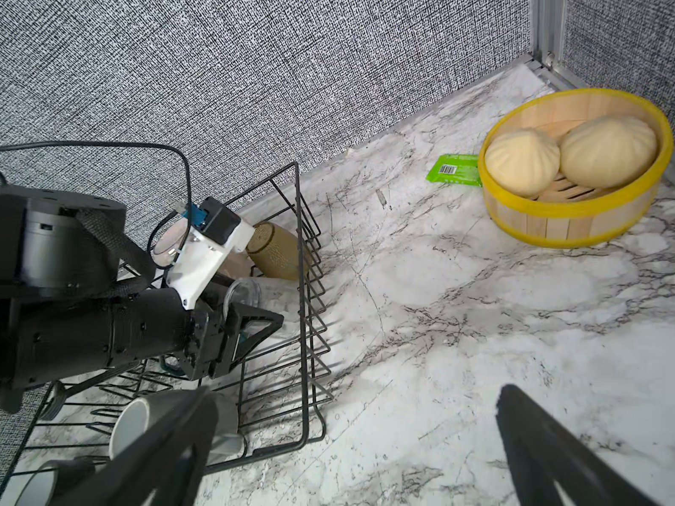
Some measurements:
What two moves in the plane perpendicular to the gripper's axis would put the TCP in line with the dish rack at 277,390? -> 0.105 m to the left, 0.239 m down.
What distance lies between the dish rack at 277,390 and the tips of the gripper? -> 0.323 m.
